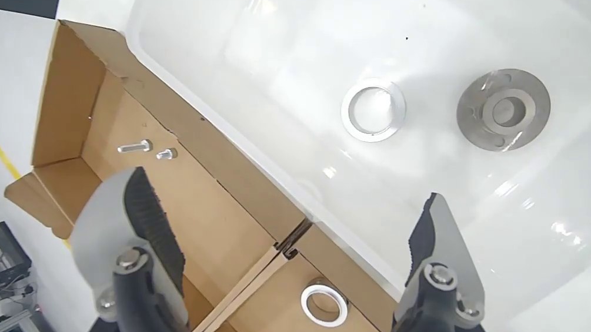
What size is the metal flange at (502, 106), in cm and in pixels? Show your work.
True size ≈ 5.5 cm
Edges: (493, 71), (513, 149)
Size in pixels = sqrt((513 - 493)^2 + (149 - 71)^2) = 81 px
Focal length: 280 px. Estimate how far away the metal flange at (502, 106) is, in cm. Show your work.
Distance = focal length * true size / size in pixels = 280 * 5.5 / 81 = 19.0 cm
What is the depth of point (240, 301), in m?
0.257
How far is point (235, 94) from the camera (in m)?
0.280
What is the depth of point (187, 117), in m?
0.276
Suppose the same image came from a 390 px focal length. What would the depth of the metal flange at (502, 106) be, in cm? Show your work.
Distance = focal length * true size / size in pixels = 390 * 5.5 / 81 = 26.5 cm
